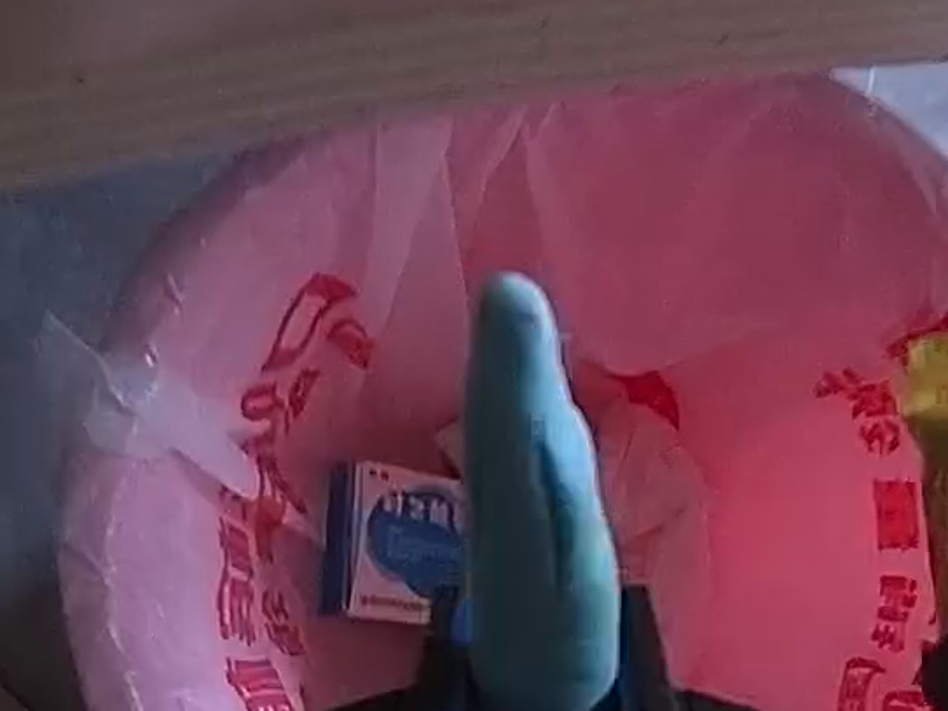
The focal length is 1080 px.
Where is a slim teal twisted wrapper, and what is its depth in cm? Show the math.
Pixel: (529, 498)
Edge pixels: (469, 642), (621, 639)
Span in the image = √((621 − 469)² + (642 − 639)²) = 152 px
Real span ≈ 1.4 cm
Distance from the camera = focal length × real span / span in the image = 1080 × 1.4 / 152 = 9.9 cm
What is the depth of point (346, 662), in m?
0.402
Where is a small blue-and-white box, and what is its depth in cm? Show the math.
Pixel: (393, 542)
Edge pixels: (389, 622), (397, 466)
Span in the image = √((397 − 389)² + (622 − 466)²) = 156 px
Real span ≈ 6.2 cm
Distance from the camera = focal length × real span / span in the image = 1080 × 6.2 / 156 = 42.9 cm
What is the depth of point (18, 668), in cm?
46.5
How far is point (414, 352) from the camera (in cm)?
37.6
